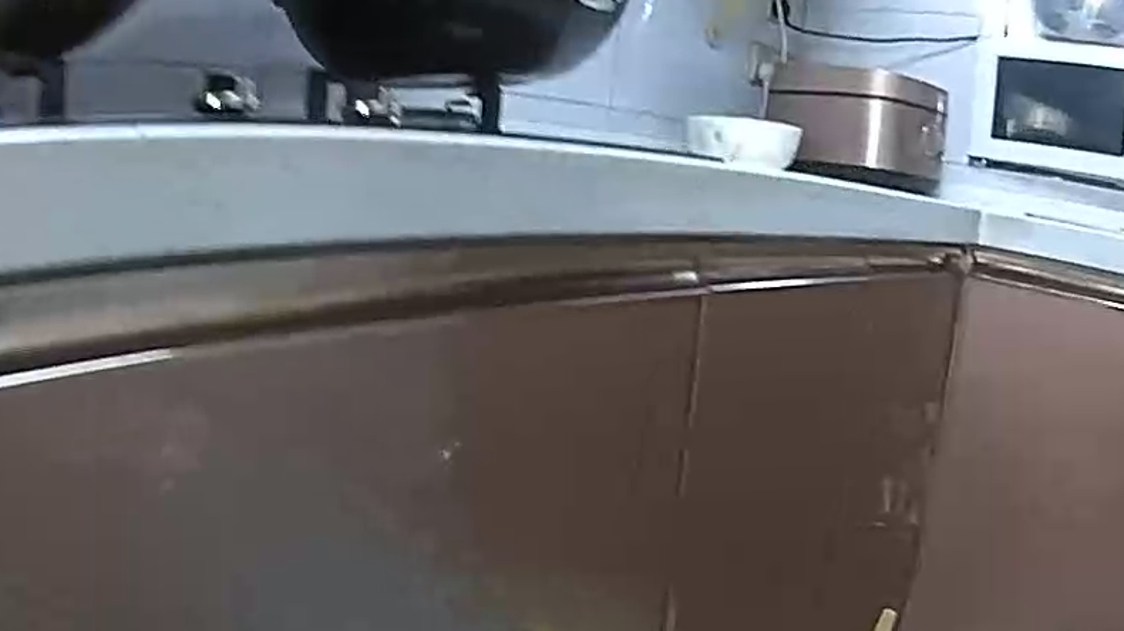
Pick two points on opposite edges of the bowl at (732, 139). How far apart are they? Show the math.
True size ~ 16.9 cm
Edges: (687, 132), (797, 148)
Size in pixels = sqrt((797 - 687)**2 + (148 - 132)**2) = 111 px
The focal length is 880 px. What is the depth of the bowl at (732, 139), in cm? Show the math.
Distance = focal length * true size / size in pixels = 880 * 16.9 / 111 = 134.0 cm
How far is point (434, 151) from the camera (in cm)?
34.5
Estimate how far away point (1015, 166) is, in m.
1.43
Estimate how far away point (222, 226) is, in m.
0.28
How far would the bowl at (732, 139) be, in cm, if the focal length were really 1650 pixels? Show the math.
Distance = focal length * true size / size in pixels = 1650 * 16.9 / 111 = 251.2 cm
